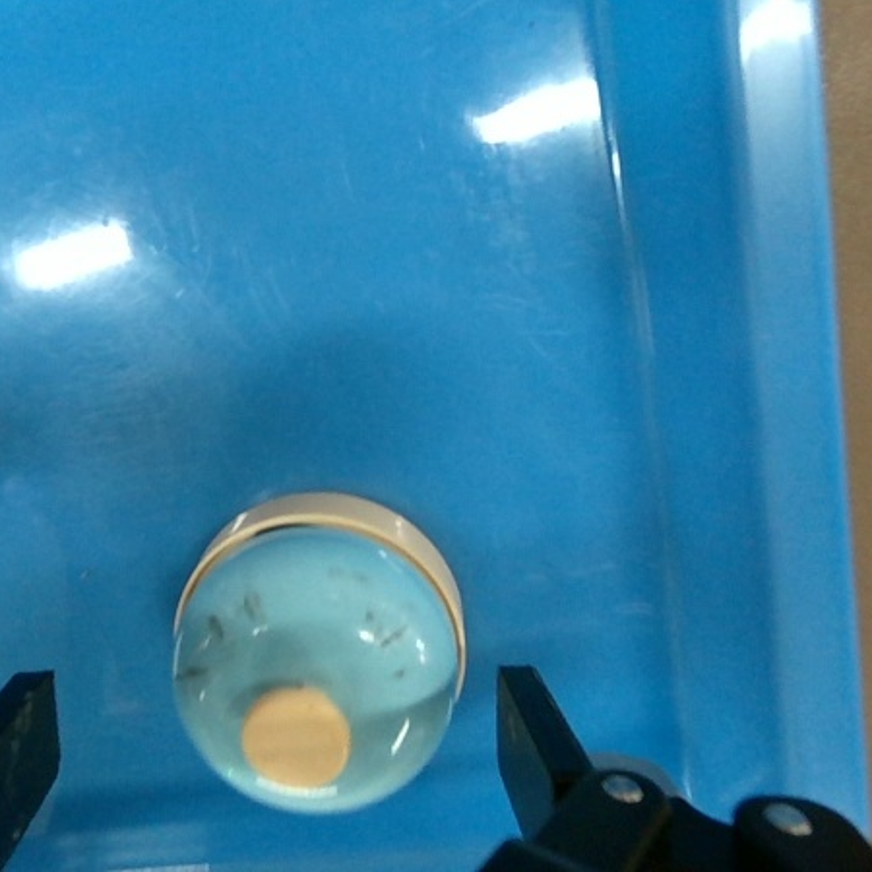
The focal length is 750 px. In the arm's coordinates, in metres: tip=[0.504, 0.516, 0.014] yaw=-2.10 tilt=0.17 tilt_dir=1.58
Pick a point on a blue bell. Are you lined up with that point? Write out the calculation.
Blue bell: pixel (318, 655)
Going straight down, the gripper lands at: (276, 682)
Gap right in the picture ≈ 0.012 m
Gap up in the picture ≈ 0.019 m
Picture right, in the arm's axes = (cos(yaw), sin(yaw)) = (cos(-2.10), sin(-2.10)) = (-0.505, -0.863)
Picture up, in the arm's axes = (-sin(yaw), cos(yaw)) = (0.863, -0.505)
Move = gap right × picture right + gap up × picture up = 0.012 × (-0.505, -0.863) + 0.019 × (0.863, -0.505) = (0.010, -0.020) m
Target = tip + move = (0.504, 0.516) + (0.010, -0.020) = (0.514, 0.496) m
Length of the move = √(0.010² + (-0.020)²) = 0.022 m
Lined up (within 0.02 m)? 0.022 ≥ 0.02, so no
